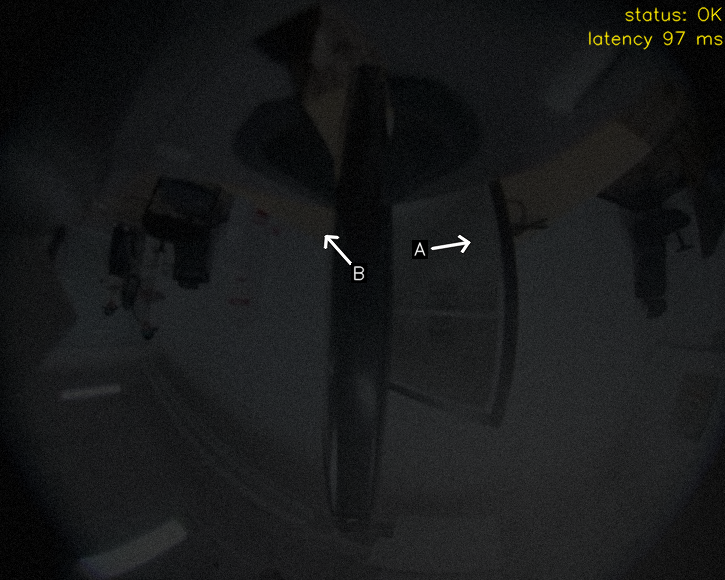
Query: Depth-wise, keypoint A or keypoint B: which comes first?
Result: keypoint A
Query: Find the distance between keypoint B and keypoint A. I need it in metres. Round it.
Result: 0.55
